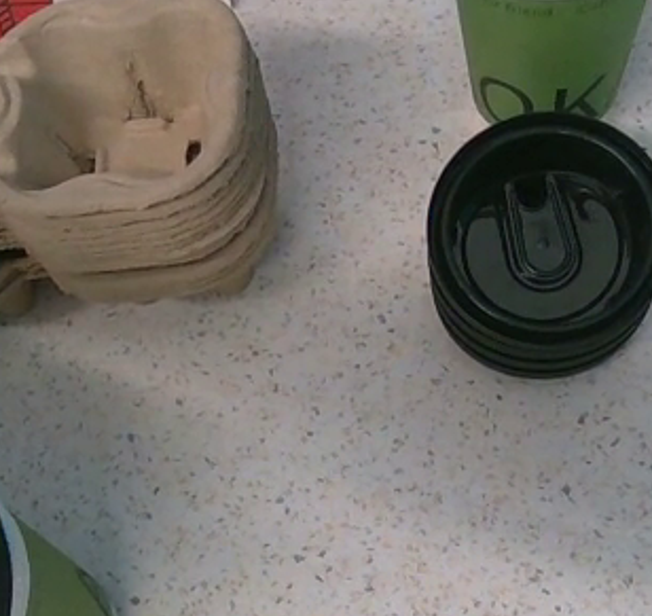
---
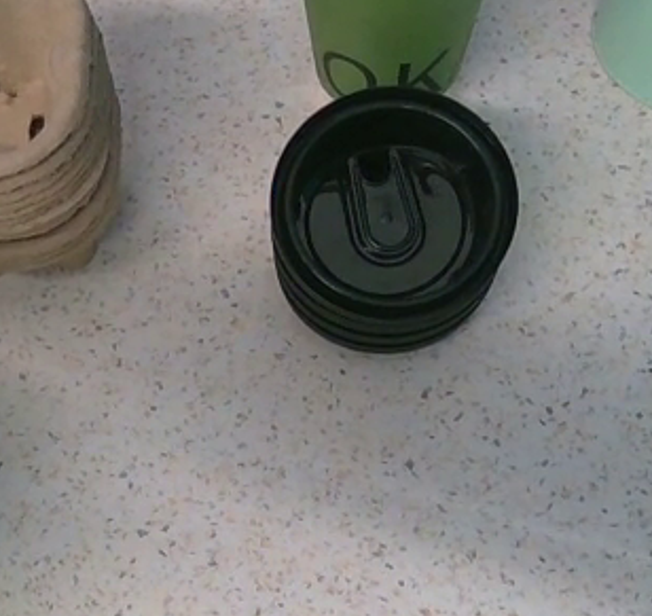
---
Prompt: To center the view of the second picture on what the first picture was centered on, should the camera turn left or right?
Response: left

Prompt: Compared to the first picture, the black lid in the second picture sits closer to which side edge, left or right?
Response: left

